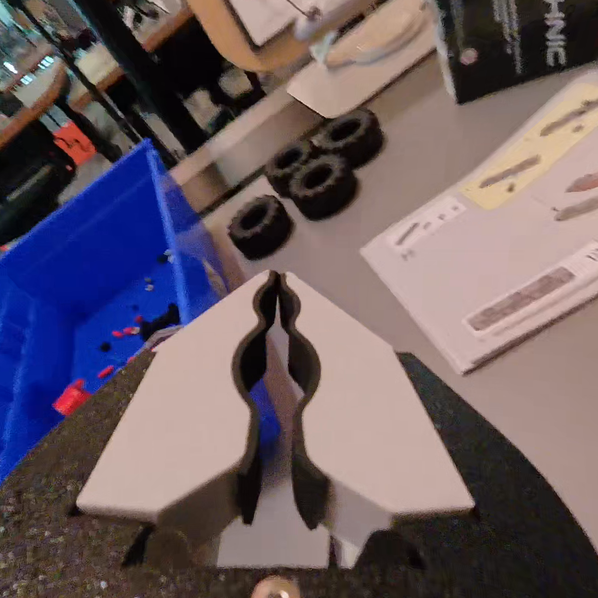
Looking at this photo, would you say the blue bin seen at (84, 305) is nearer to the camera than the spot at (345, 164)? (yes/no) -> no
Please tell me the depth of the spot at (108, 342) as seen from the camera. I need it in m. -> 0.396
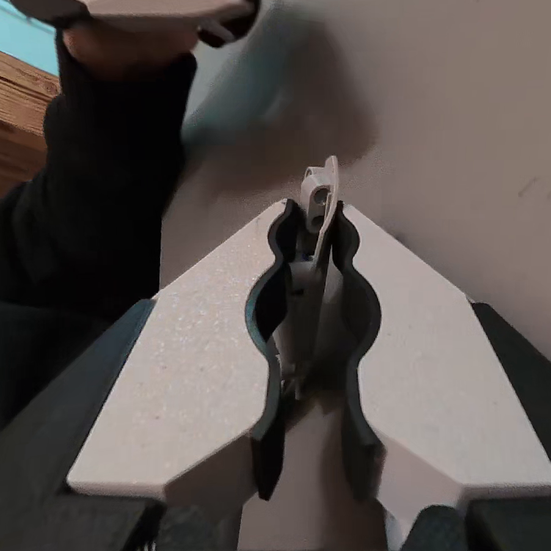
Looking at this photo, would you say the grey lego assembly seen at (321, 187) is nearer to the camera than the spot at (139, 328)? (yes/no) -> no
Please tell me the depth of the spot at (330, 186) as seen from the camera. I need it in m. -> 0.127
